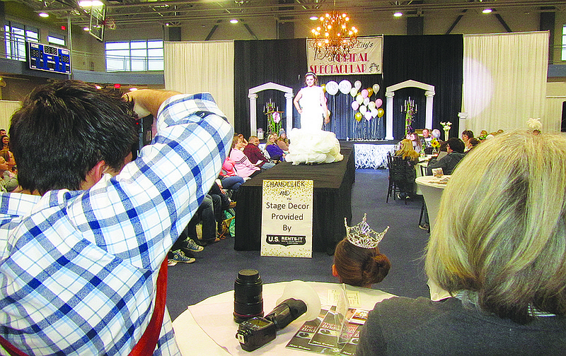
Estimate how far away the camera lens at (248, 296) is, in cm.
147.1
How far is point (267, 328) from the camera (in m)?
1.354
